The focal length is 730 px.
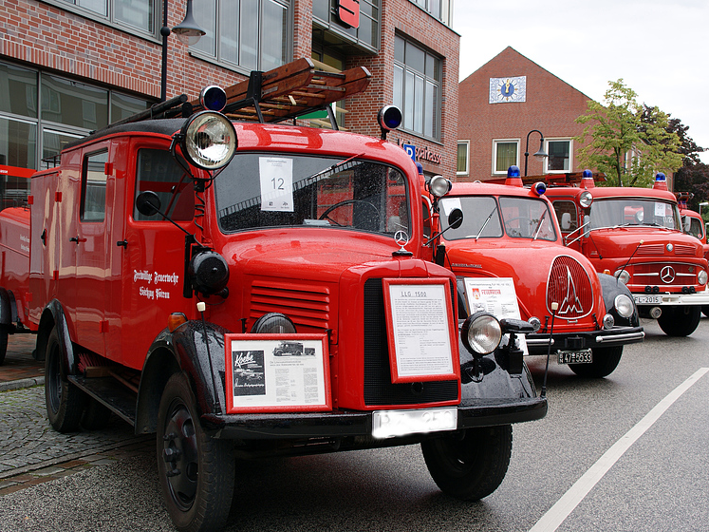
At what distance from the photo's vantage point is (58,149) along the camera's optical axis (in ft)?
40.4

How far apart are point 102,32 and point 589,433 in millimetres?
10569

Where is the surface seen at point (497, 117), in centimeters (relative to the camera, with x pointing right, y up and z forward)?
(901, 933, 4580)

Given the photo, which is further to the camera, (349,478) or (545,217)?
(545,217)

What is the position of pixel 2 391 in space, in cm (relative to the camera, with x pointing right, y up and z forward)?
(-367, -131, 756)

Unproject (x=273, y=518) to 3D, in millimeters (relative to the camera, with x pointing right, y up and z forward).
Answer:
(-468, -1461, 4216)

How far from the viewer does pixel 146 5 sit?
13.7m

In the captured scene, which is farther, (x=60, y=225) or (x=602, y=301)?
(x=602, y=301)

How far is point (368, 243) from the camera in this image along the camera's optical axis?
15.4ft

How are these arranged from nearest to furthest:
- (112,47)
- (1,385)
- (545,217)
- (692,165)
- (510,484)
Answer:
(510,484) → (1,385) → (545,217) → (112,47) → (692,165)

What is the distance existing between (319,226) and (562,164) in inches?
1644

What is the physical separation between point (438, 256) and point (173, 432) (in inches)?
110

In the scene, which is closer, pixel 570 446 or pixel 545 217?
pixel 570 446

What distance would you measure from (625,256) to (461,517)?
970 cm

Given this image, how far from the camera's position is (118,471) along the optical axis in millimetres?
5085

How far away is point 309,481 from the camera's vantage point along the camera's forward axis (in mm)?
4928

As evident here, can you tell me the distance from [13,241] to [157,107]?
4.00 metres

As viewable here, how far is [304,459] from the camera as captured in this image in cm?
549

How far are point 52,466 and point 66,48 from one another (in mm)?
8919

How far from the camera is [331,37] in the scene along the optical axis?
2011cm

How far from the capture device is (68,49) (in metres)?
12.1

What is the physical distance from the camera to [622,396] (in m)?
8.10

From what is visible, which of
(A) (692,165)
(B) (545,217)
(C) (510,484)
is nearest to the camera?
(C) (510,484)
